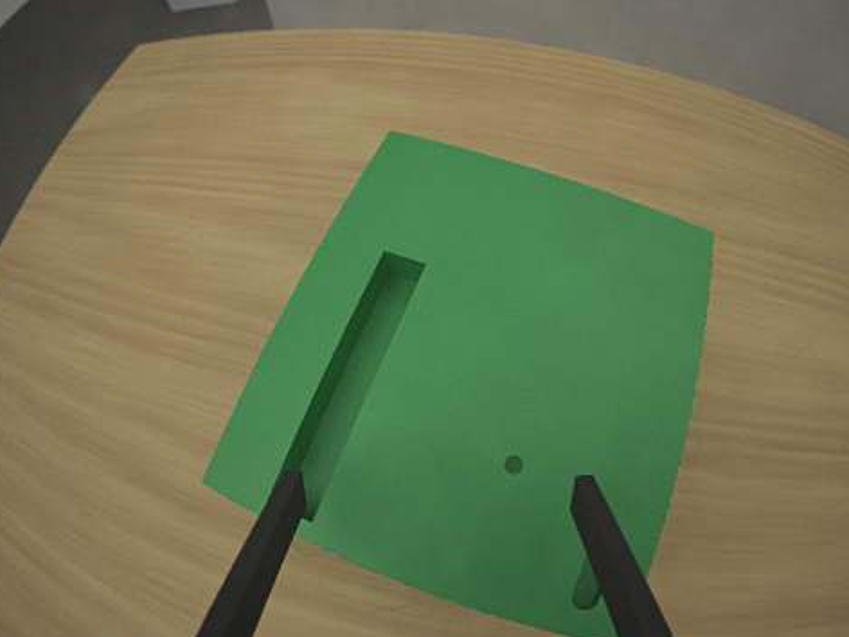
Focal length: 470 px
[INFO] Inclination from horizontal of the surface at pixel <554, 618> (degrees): 0°
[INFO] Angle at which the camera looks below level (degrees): 67°
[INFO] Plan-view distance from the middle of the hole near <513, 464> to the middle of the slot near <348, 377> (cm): 6cm
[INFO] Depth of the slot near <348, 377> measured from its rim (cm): 2cm
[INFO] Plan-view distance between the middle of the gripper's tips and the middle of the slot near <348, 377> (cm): 5cm
